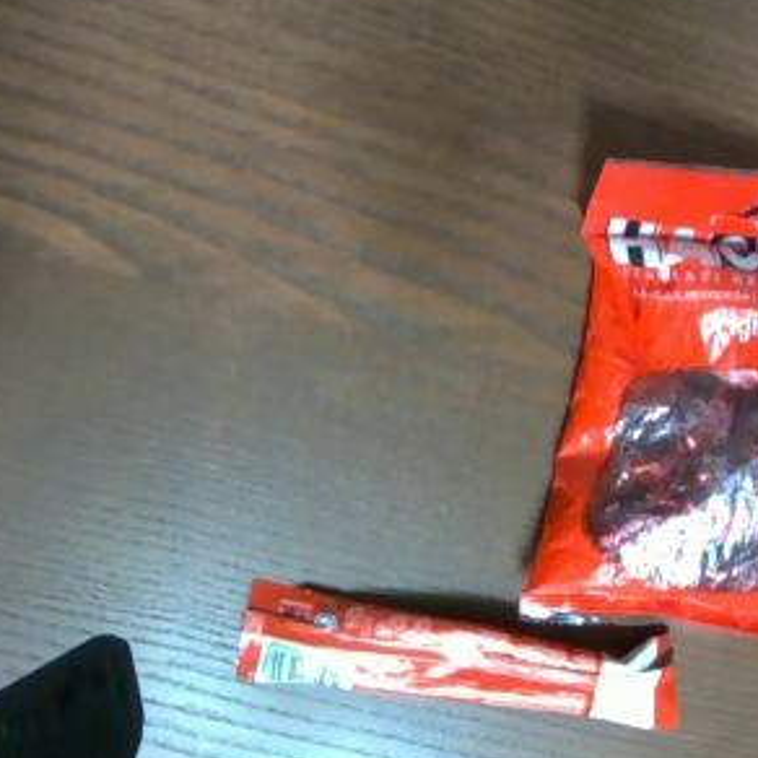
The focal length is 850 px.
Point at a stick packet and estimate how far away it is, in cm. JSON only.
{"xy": [455, 658], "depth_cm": 28.9}
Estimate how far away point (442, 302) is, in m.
0.30
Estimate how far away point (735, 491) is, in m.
0.28
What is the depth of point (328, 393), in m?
0.29
